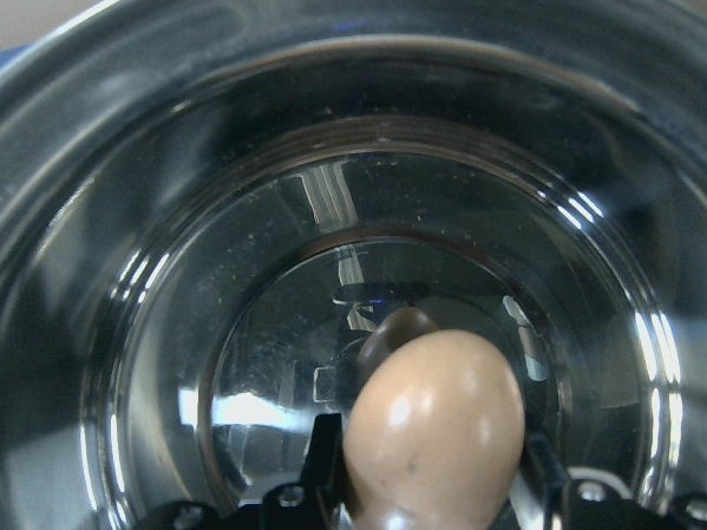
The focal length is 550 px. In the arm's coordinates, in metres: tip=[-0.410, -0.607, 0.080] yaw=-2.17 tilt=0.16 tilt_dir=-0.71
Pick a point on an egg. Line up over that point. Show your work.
Egg: at (433, 438)
Spot straight below the gripper: (423, 444)
Error right in the image ≈ 0.000 m
Error up in the image ≈ 0.013 m
Image right, in the arm's axes = (cos(yaw), sin(yaw)) = (cos(-2.17), sin(-2.17)) = (-0.564, -0.826)
Image up, in the arm's axes = (-sin(yaw), cos(yaw)) = (0.826, -0.564)
Move = error right × image right + error up × image up = 0.000 × (-0.564, -0.826) + 0.013 × (0.826, -0.564) = (0.011, -0.007) m
Goal = tip + move = (-0.410, -0.607) + (0.011, -0.007) = (-0.399, -0.614) m
Distance to move = √(0.011² + (-0.007)²) = 0.013 m
Lined up before moving (within 0.02 m)? 0.013 < 0.02, so yes
